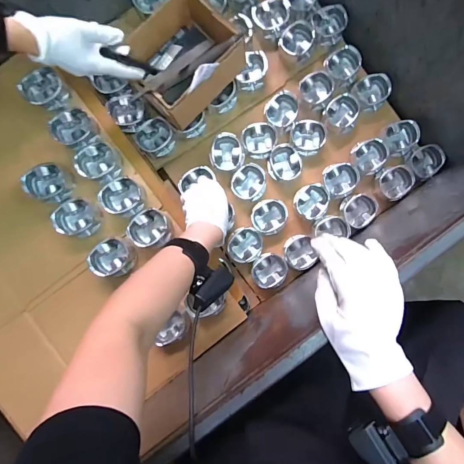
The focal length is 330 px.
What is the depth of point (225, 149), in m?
0.70
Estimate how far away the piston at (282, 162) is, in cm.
73.6
